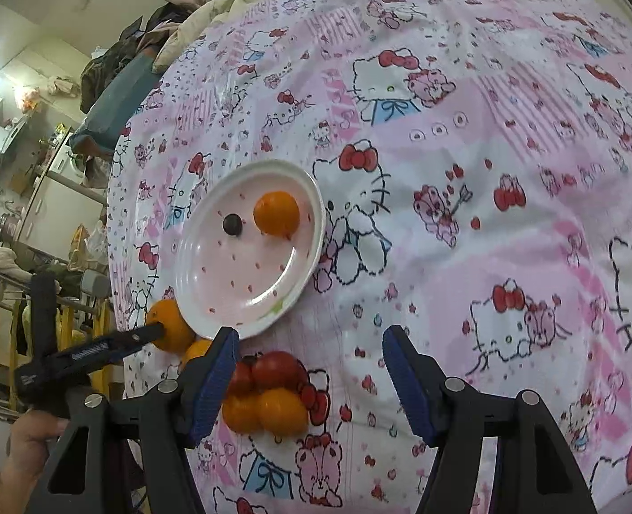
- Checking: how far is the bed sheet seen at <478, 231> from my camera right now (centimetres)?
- The camera is 18.5 cm from the bed sheet seen at <478, 231>.
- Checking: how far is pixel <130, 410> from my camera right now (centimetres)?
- The camera is 6.1 cm from pixel <130, 410>.
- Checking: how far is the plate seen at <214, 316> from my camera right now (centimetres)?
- The camera is 26.8 cm from the plate seen at <214, 316>.
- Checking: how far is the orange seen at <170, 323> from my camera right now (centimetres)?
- The camera is 26.7 cm from the orange seen at <170, 323>.
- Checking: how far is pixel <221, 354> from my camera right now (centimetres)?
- The camera is 9.5 cm from pixel <221, 354>.
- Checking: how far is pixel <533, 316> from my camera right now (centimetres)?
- The camera is 13.7 cm from pixel <533, 316>.
